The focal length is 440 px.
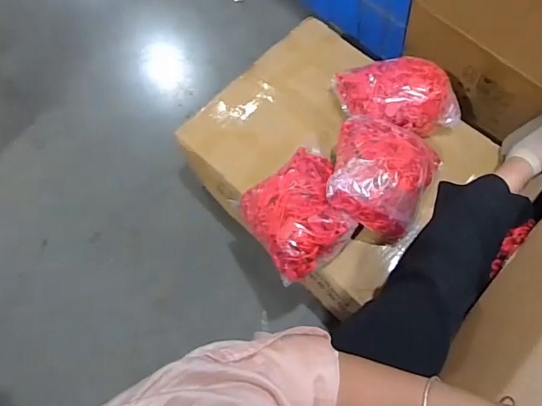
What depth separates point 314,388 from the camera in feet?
1.274

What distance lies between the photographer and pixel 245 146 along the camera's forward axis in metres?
0.988

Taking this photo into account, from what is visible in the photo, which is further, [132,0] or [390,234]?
[132,0]

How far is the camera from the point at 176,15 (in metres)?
1.658

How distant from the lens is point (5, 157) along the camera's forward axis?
125.9 centimetres

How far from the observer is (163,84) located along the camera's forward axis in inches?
64.55

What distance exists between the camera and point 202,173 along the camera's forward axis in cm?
100.4

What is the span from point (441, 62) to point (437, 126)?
29.6cm

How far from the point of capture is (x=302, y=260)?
0.765m

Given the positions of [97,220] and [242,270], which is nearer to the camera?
[242,270]

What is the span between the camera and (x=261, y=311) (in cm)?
104.6

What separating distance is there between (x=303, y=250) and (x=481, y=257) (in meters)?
0.292

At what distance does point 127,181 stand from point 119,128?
0.154 m

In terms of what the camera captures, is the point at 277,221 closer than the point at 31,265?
Yes

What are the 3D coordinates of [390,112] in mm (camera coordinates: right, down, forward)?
(229, -174, 835)

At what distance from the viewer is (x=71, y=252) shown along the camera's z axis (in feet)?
4.006

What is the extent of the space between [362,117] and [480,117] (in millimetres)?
448

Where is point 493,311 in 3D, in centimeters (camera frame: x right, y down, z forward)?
(32.7, 16.1, 62.8)

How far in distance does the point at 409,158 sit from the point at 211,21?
1.130m

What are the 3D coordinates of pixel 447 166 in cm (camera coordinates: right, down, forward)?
(35.4, -7.3, 86.3)

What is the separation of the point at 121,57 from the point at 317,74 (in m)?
0.909

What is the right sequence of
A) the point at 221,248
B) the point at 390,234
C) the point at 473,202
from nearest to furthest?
the point at 473,202 → the point at 390,234 → the point at 221,248

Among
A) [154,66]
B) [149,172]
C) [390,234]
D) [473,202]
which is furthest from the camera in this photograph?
[154,66]
